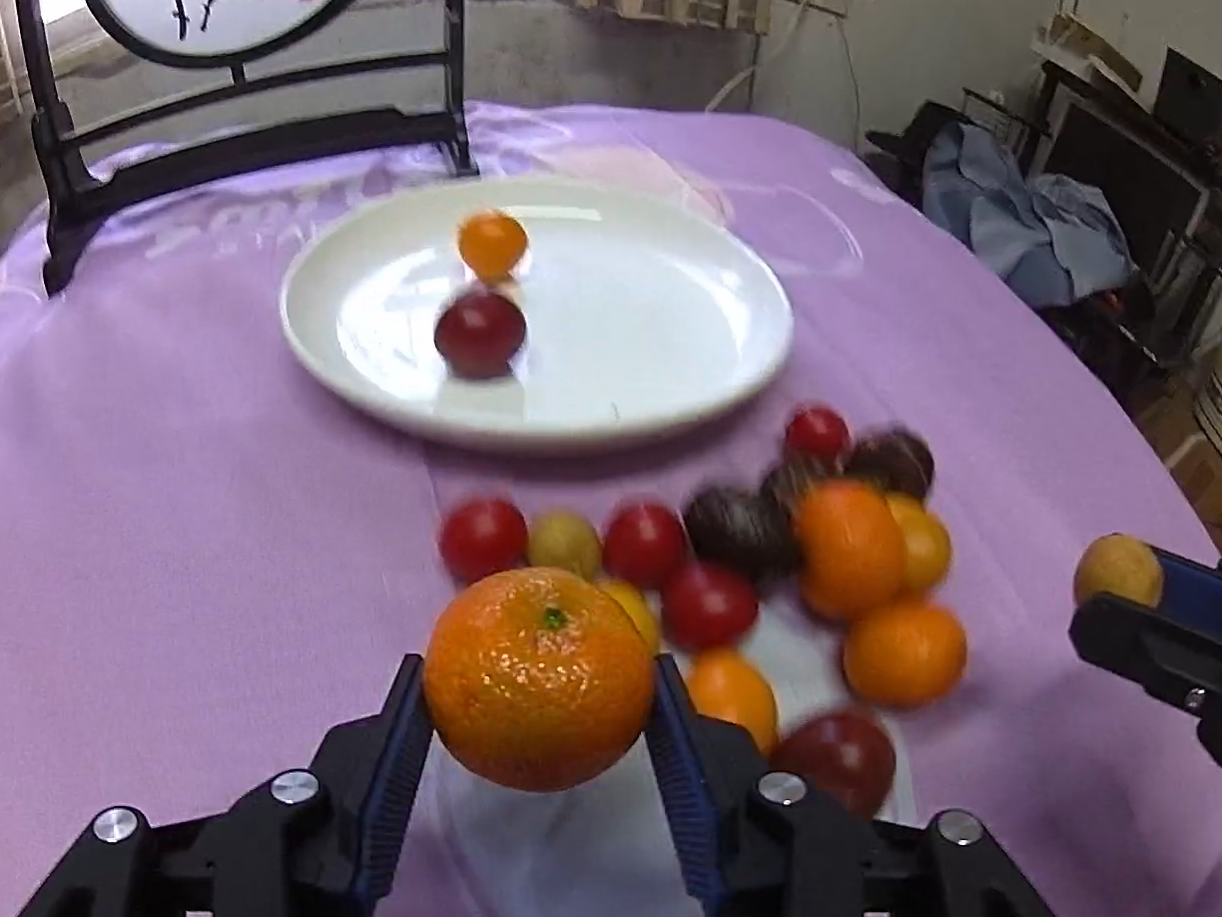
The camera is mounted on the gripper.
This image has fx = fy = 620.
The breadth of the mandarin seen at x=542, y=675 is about 4.1 centimetres.
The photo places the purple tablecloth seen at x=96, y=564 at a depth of 20.7 centimetres.
